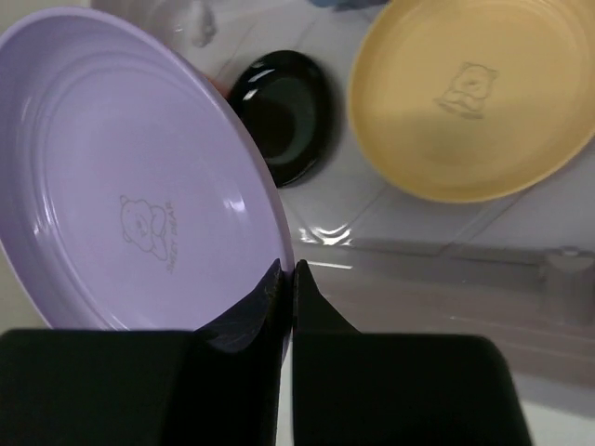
[request] I need to know: is the point at (528, 102) nearer the camera than the point at (438, 265) is? True or false?
[reply] True.
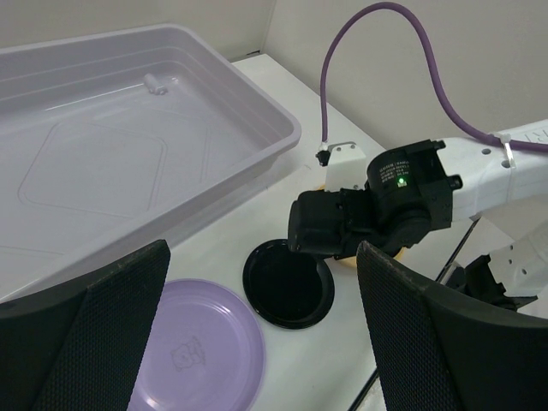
[request] I need to know: is the point at (44, 211) nearer the camera than the point at (234, 69) is? True or false?
[reply] True.
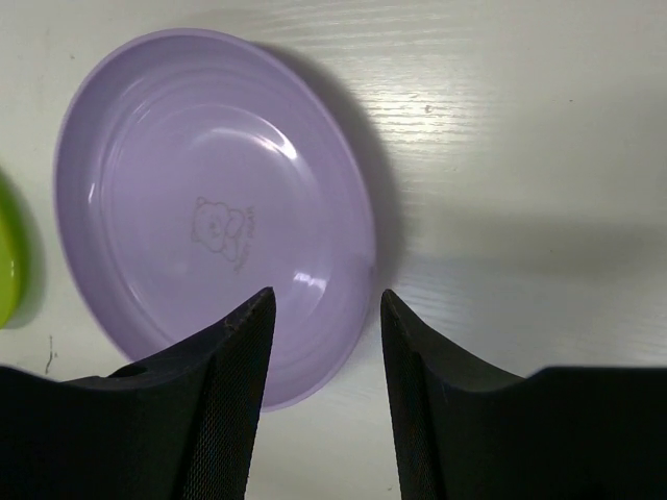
[request] I need to know: is the point at (189, 182) nearer the camera than the point at (7, 266) is? True or false?
[reply] True.
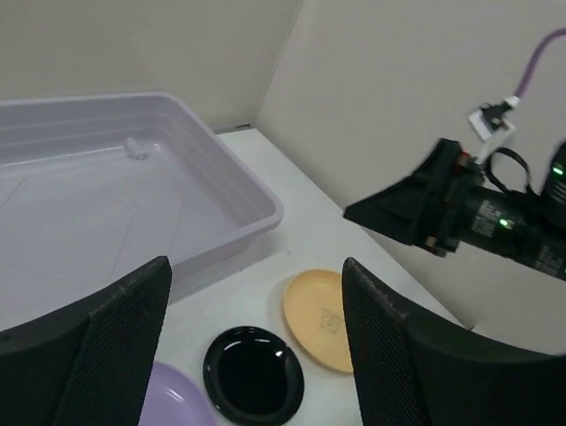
[request] I need to know: is the point at (437, 326) nearer the camera than the point at (466, 122) is? True or false?
[reply] True.
